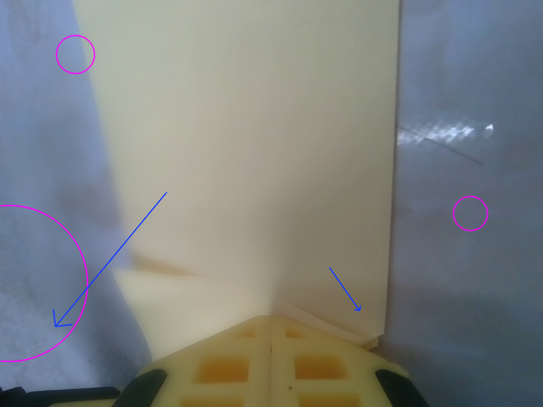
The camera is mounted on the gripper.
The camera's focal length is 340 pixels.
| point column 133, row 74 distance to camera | 0.104 meters |
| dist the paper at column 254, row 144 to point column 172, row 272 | 0.062 meters |
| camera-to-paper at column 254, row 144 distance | 0.082 meters |
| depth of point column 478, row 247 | 0.058 meters |
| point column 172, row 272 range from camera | 0.119 meters |
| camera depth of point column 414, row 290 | 0.067 meters |
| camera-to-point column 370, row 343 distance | 0.076 meters |
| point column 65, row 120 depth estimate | 0.142 meters |
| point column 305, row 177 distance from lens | 0.075 meters |
